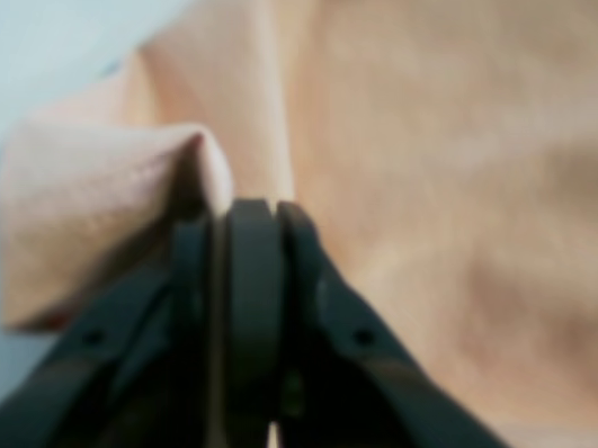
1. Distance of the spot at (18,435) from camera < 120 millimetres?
Yep
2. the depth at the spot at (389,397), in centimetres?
~7.2 centimetres
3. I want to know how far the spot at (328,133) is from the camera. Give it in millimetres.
~150 millimetres
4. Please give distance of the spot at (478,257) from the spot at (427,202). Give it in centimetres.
~1.7 centimetres
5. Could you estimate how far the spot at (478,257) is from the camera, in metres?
~0.144 metres
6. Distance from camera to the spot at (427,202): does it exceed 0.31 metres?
Nope
